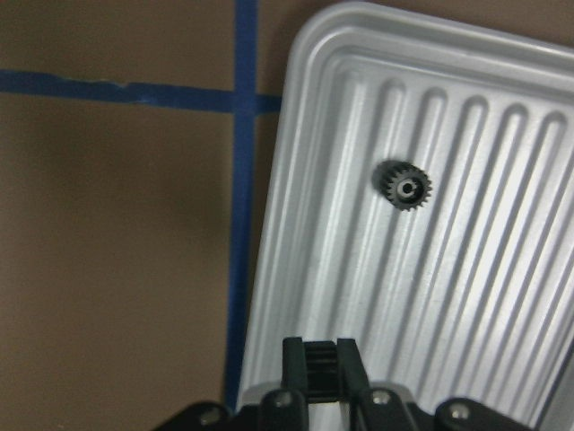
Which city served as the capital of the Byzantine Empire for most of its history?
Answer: Constantinople served as the capital of the Byzantine Empire for most of its history.
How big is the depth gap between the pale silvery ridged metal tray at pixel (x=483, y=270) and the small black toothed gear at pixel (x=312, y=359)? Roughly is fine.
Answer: approx. 76 mm
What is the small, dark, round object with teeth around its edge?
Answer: It is a small black gear.
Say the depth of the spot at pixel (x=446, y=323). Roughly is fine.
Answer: approx. 230 mm
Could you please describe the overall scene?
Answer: The photograph looks down on a brown surface marked with crossing strips of blue tape. A silvery ridged tray occupies much of the right side and holds a single small black gear. Part of a dark gripper is visible at the bottom edge.
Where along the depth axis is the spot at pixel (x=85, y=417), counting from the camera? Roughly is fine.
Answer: approx. 240 mm
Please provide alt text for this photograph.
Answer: A small black gear rests on a ridged silver tray beside blue tape on a brown surface, with a dark gripper at the bottom edge.
